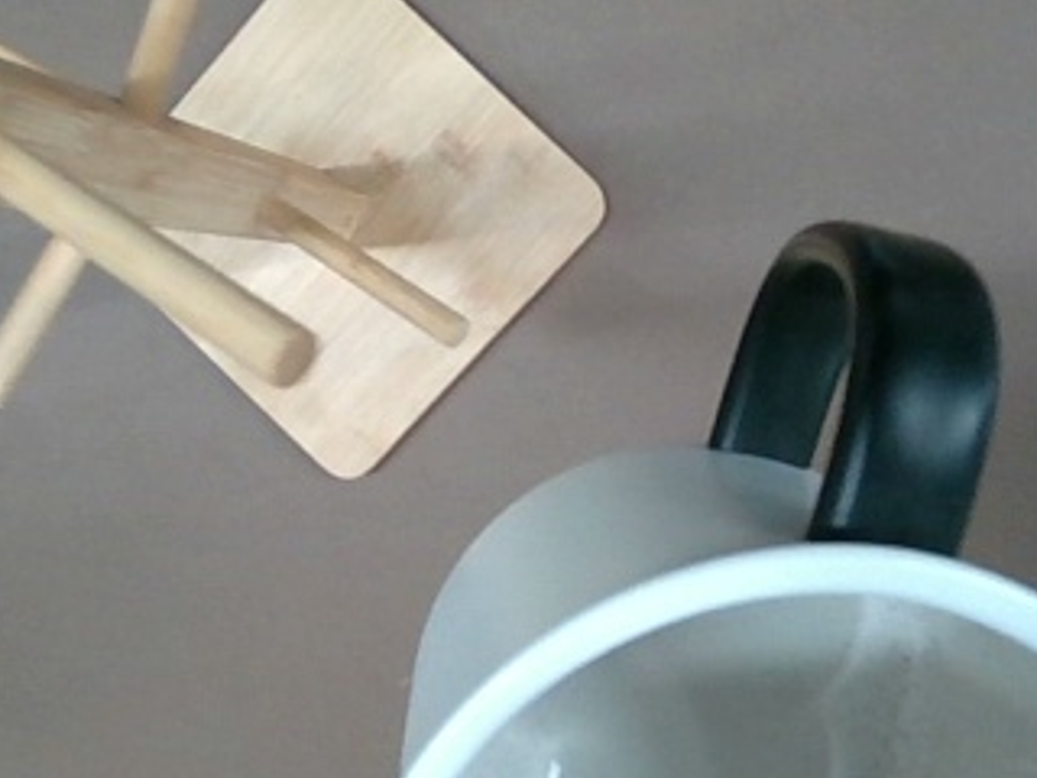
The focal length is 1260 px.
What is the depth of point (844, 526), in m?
0.116
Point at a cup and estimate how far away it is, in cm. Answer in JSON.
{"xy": [763, 737], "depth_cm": 17.9}
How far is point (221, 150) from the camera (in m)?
0.337
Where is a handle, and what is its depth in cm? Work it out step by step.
Pixel: (870, 303)
Edge pixels: (824, 538), (901, 233)
Span in pixels = √((901 − 824)² + (538 − 233)²) = 315 px
True span ≈ 3.2 cm
Distance = focal length × true span / span in pixels = 1260 × 3.2 / 315 = 12.8 cm
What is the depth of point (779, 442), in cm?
16.5
